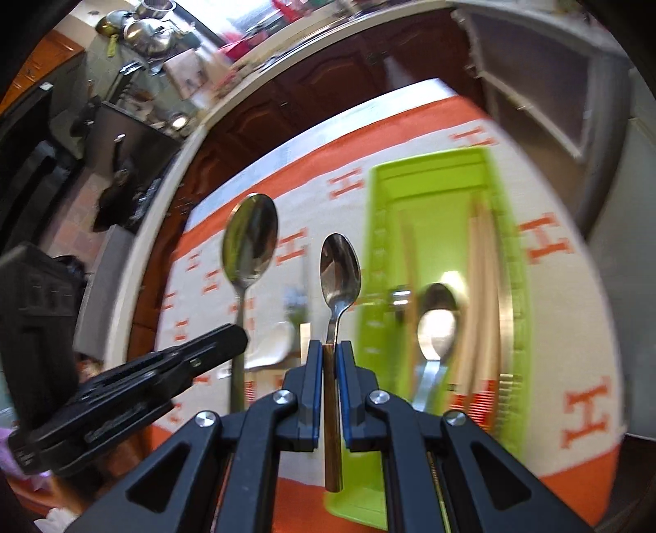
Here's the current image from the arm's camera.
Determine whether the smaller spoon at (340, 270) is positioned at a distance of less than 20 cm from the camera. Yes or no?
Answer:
Yes.
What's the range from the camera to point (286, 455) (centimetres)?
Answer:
Relative to the camera, point (286, 455) sits at a depth of 20.5 cm.
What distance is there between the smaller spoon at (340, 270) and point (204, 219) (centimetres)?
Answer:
Going straight from the smaller spoon at (340, 270) to point (204, 219) covers 50.3 cm.
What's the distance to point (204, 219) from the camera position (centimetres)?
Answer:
Point (204, 219) lies at roughly 52.1 cm from the camera.
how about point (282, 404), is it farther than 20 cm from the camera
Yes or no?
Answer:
No.
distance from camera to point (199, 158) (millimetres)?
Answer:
In this image, the depth of point (199, 158) is roughly 765 mm.
